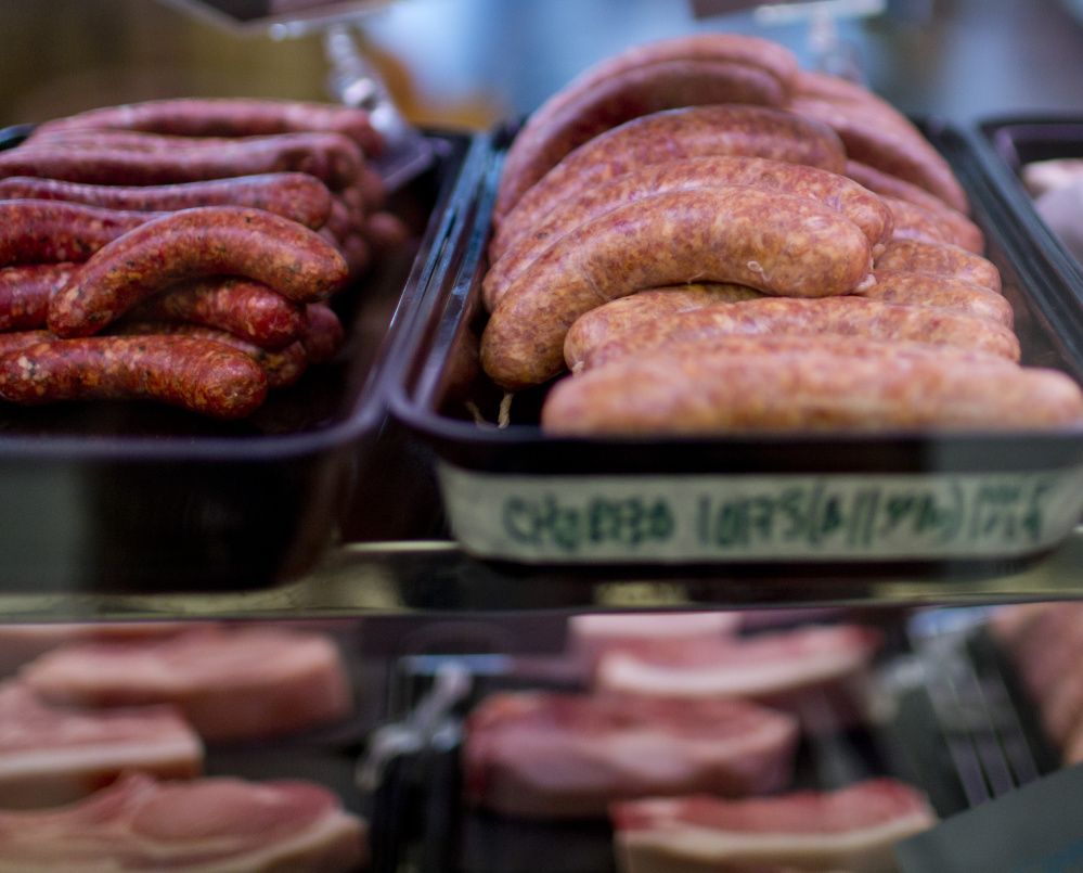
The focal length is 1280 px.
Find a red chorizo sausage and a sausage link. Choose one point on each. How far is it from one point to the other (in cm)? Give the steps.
Red chorizo sausage: at (806, 393), depth ≈ 36.6 cm
Sausage link: at (810, 323), depth ≈ 41.9 cm
Gap across the image ≈ 2.7 cm
Depth gap = 41.9 - 36.6 = 5.3 cm
Straight-line distance = √(gap across the image² + depth gap²) = √(2.7² + 5.3²) = 5.9 cm
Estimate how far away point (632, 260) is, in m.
0.447
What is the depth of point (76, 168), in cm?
51.7
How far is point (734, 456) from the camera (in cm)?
36.3
